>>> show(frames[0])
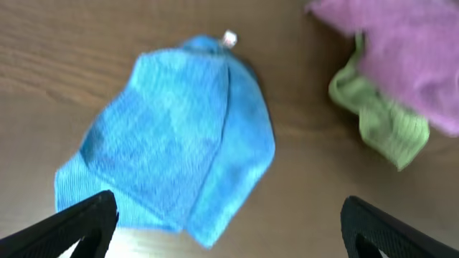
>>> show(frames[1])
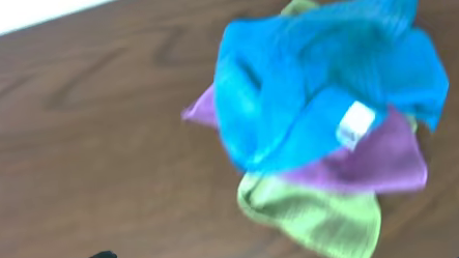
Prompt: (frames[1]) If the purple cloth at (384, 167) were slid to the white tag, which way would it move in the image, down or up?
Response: Up.

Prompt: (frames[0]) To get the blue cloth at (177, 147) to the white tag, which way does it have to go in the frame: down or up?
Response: Up.

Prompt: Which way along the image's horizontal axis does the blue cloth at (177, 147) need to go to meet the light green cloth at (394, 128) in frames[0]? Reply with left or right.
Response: Right.

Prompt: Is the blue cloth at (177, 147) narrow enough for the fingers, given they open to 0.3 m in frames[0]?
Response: Yes.

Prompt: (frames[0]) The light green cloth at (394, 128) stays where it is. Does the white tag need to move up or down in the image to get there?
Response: Down.

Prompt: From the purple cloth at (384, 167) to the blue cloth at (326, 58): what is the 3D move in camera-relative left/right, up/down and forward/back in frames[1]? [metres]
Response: 0.052 m left / 0.099 m up / 0.000 m forward.

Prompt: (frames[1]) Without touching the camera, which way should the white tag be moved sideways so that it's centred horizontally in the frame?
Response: Left.

